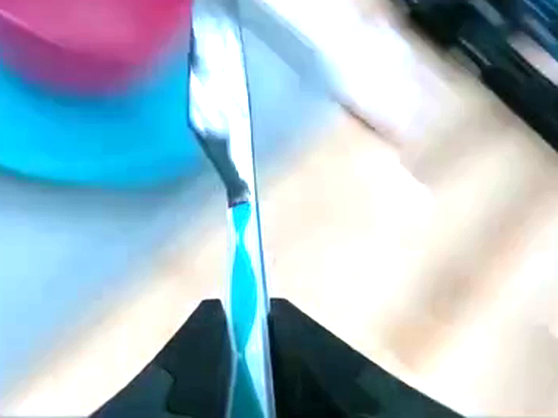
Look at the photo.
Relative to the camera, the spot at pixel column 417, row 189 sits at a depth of 43.5 cm.
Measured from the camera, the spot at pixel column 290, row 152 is 39.0 cm away.
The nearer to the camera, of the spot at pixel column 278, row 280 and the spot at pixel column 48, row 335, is the spot at pixel column 48, row 335.
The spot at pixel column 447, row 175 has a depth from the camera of 46.4 cm.
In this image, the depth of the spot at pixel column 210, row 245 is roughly 31.0 cm.
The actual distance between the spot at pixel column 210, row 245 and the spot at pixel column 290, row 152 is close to 11.5 cm.
